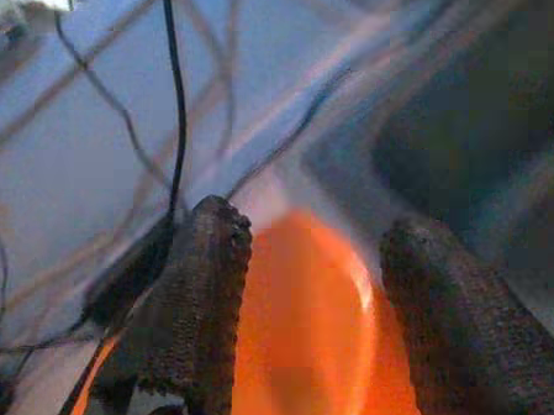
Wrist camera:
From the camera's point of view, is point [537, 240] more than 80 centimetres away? no
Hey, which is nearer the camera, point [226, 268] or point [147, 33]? point [226, 268]
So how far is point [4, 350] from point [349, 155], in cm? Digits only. 43.1
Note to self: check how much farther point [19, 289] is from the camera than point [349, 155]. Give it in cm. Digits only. 10.6
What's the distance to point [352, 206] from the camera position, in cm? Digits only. 36.1
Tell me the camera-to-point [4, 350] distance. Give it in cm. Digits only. 54.0
